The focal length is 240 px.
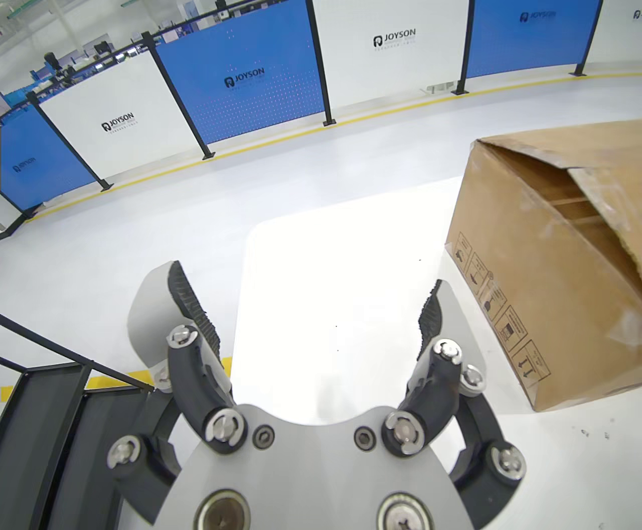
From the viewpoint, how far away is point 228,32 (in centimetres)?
202.7

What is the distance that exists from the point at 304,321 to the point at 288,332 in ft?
0.084

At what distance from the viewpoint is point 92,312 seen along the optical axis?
1.529 metres

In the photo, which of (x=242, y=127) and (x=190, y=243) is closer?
(x=190, y=243)

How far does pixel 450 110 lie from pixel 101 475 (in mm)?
3468

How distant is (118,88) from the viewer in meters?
2.220

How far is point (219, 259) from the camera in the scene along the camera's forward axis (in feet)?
5.224

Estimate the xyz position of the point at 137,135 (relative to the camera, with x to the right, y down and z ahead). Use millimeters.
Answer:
(-1940, -1507, 2564)

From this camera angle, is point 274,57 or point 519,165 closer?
point 519,165

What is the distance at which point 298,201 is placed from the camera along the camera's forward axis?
179.3 cm

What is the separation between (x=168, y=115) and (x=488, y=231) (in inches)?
127.64

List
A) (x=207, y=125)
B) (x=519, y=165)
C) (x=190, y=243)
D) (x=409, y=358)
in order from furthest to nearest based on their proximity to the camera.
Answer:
(x=207, y=125) > (x=190, y=243) > (x=409, y=358) > (x=519, y=165)

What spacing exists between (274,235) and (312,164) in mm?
1838

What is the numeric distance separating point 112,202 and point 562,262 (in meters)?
3.506

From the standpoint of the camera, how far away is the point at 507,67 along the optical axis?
2.269m

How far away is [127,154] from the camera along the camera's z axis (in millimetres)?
2697

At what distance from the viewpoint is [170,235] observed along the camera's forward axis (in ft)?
6.271

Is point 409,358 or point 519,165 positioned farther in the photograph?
point 409,358

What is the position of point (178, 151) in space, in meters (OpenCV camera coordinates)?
(-1.565, -1.404, 2.765)

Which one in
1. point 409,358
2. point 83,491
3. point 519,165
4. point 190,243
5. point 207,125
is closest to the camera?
point 519,165

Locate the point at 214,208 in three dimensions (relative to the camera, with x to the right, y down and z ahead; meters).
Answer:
(-0.815, -0.527, 2.015)

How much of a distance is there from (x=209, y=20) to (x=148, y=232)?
194.7cm

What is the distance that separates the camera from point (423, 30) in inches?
81.56
